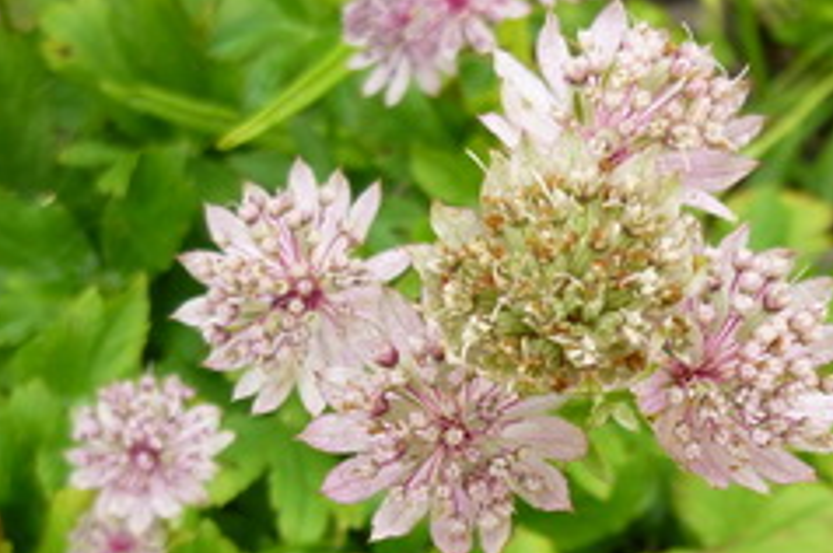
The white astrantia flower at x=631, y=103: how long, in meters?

0.029 m

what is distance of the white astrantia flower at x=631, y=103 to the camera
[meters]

0.223 m

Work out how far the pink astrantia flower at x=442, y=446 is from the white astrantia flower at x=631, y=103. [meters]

0.041 m

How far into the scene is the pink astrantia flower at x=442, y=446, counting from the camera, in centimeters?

22.6 cm

